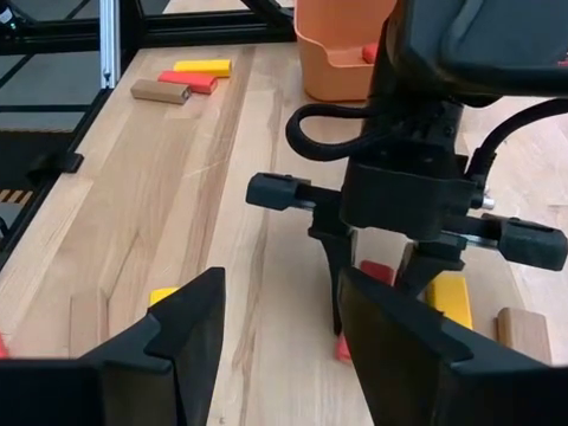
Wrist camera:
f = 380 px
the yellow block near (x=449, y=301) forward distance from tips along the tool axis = 12.6 cm
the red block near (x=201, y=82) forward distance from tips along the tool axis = 41.1 cm
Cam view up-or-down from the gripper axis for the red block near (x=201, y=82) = up
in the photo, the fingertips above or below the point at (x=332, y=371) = above
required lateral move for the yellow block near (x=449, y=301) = right
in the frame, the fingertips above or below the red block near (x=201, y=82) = below
